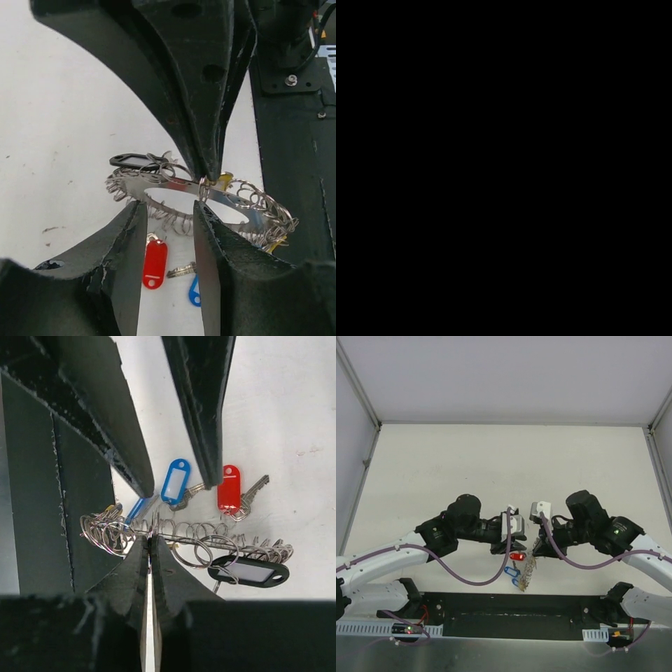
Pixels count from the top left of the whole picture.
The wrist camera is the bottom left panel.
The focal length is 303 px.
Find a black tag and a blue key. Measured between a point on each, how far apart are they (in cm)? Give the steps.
Black tag: at (248, 572), depth ≈ 16.3 cm
Blue key: at (175, 481), depth ≈ 29.5 cm
Offset in the image plane ≈ 6.6 cm
Depth offset = 29.5 - 16.3 = 13.2 cm
Total distance = √(offset in the image plane² + depth offset²) = √(6.6² + 13.2²) = 14.8 cm
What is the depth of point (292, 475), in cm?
27.9
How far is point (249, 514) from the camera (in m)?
0.285
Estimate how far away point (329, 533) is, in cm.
26.7
